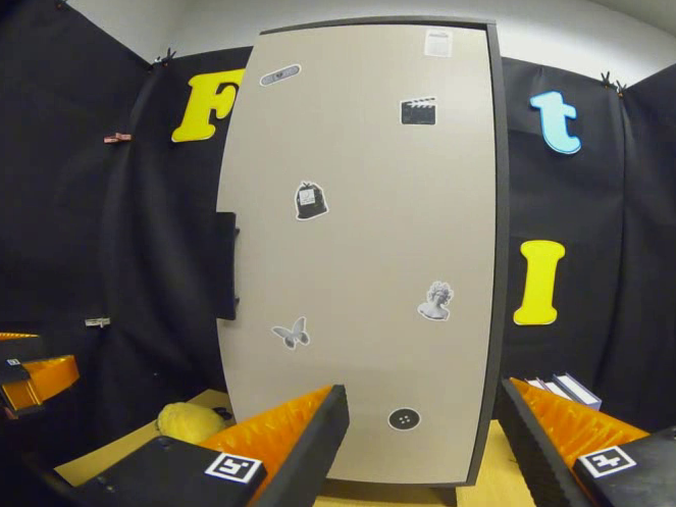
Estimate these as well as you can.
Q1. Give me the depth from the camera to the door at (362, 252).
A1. 33.7 centimeters

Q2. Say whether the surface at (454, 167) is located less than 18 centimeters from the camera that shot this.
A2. no

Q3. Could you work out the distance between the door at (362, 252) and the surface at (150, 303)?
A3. 85.5 centimeters

